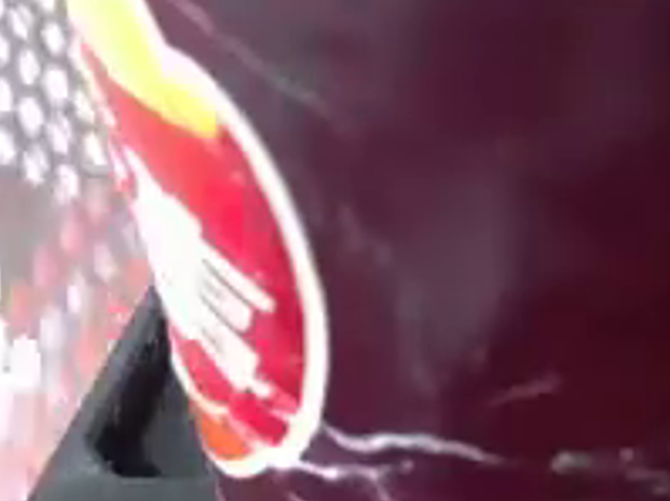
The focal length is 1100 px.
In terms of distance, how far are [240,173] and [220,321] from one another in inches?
0.43

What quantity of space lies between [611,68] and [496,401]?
19 millimetres

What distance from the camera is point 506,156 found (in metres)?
0.04

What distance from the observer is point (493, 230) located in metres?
0.04

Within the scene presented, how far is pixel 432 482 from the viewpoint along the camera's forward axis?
0.06m

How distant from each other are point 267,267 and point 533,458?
0.02 meters

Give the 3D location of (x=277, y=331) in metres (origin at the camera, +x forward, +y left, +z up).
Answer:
(0.053, 0.003, -0.004)

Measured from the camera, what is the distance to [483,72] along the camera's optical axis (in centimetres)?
4.0

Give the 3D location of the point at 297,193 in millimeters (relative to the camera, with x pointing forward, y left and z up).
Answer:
(46, 1, 2)

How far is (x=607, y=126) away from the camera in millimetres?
40

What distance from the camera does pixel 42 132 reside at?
0.31m

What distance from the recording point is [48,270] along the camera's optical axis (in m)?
0.30

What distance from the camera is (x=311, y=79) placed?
42mm

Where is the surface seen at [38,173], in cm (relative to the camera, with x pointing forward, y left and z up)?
(30.5, 7.9, 2.1)

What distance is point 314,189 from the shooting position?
4.6 centimetres
